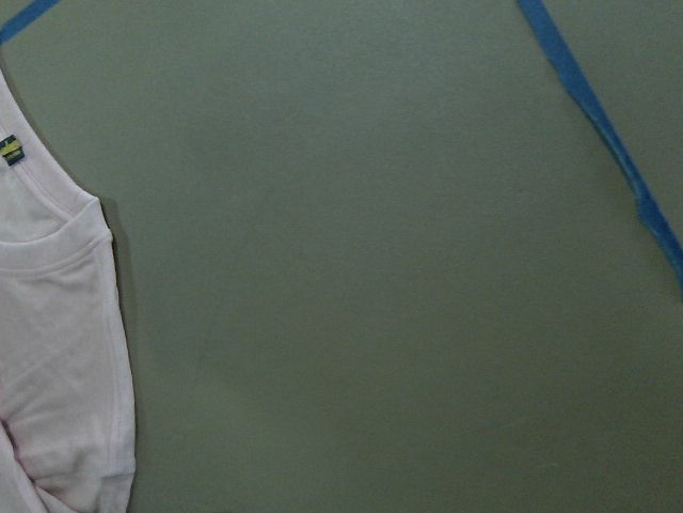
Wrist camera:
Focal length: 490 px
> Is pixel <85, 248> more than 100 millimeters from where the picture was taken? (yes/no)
yes
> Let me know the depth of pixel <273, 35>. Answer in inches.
~9.9 inches
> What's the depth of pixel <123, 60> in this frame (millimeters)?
~271 millimeters
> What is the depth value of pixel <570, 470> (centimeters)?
~22.3 centimeters
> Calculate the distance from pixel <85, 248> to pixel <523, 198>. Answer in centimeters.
~23.3 centimeters
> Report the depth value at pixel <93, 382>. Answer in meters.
~0.276 meters
